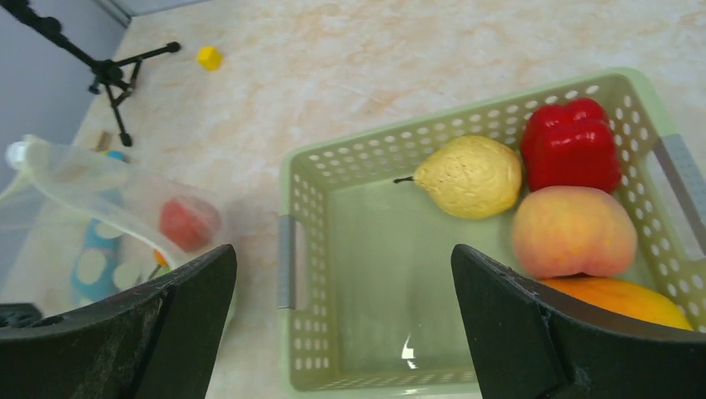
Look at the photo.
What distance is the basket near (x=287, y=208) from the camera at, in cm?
31.4 centimeters.
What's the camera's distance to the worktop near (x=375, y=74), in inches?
17.8 inches.
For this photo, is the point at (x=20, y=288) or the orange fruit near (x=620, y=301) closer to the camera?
The orange fruit near (x=620, y=301).
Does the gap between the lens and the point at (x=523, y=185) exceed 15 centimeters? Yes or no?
Yes.
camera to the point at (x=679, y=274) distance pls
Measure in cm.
24.4 centimeters.
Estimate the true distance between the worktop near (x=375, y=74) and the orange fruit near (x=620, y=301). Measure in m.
0.346 meters.
